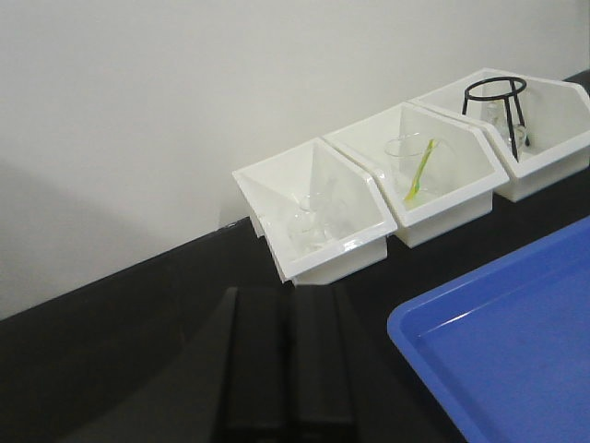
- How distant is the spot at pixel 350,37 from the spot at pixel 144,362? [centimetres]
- Approximately 57.6 centimetres.
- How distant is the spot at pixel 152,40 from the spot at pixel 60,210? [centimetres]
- Approximately 30.2 centimetres.
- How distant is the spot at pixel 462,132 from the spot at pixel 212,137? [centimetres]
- Approximately 38.0 centimetres.
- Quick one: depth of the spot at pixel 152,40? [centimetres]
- Approximately 65.6 centimetres.
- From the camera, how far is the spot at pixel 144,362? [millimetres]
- Approximately 573 millimetres.
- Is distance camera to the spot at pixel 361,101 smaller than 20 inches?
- No.
